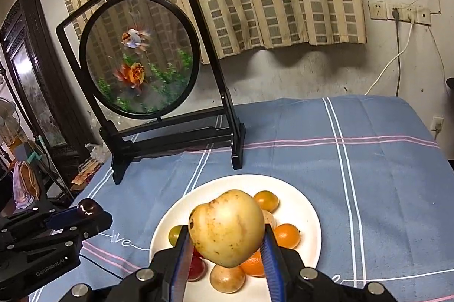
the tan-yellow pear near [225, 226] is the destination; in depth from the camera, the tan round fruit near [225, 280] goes closer
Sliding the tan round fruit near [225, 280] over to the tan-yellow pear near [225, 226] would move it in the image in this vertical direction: up.
